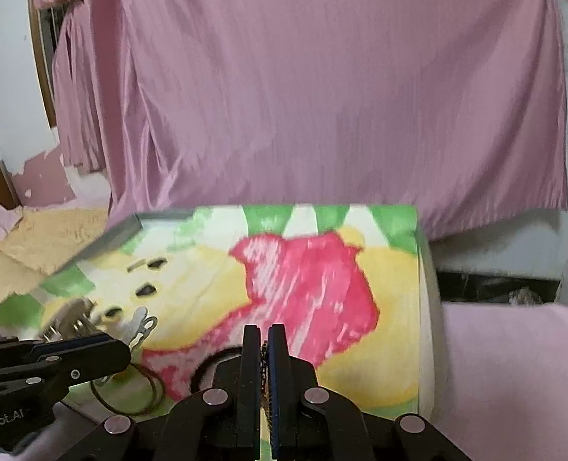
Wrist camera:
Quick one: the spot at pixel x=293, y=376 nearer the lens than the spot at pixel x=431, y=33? yep
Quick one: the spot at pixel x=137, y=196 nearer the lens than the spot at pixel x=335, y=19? nope
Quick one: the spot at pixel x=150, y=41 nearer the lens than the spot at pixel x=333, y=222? nope
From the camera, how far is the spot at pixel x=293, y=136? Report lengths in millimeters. 891 mm
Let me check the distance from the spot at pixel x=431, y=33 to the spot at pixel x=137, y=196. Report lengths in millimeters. 1005 mm
